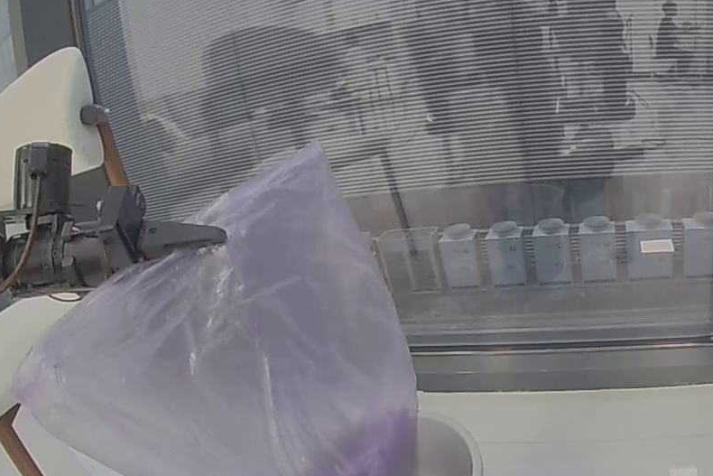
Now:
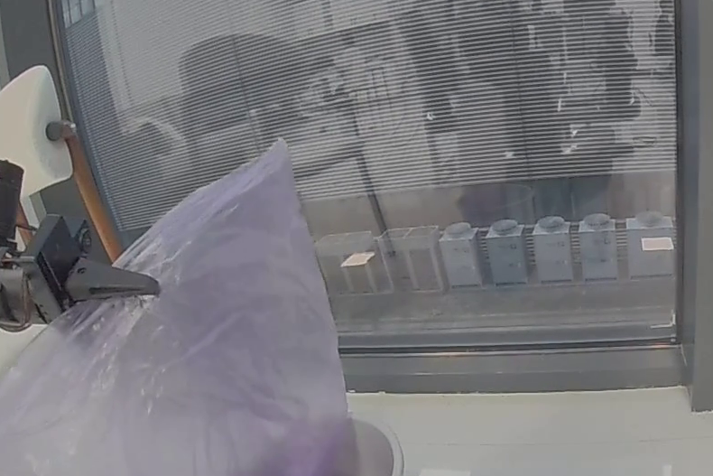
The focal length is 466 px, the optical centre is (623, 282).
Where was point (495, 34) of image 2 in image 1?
[507, 35]
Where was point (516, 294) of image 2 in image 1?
[516, 295]
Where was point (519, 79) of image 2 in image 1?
[527, 79]
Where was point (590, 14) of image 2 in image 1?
[589, 17]
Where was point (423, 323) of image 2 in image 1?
[426, 324]
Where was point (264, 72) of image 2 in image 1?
[268, 70]
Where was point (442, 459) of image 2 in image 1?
hidden
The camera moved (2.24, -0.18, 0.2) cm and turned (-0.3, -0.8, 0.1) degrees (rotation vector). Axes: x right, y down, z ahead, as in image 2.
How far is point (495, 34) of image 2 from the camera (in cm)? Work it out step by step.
Same point in image 1: (507, 35)
Lens distortion: too large to triangulate
Depth ≈ 70.9 cm
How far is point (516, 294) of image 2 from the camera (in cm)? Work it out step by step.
Same point in image 1: (516, 295)
Lens distortion: small
With the camera's turn undone = (516, 295) rotated by (0.3, 0.8, -0.1) degrees = (523, 293)
Parallax in x = 523 - 516 = 7 px, too small to triangulate
Depth ≈ 94.8 cm
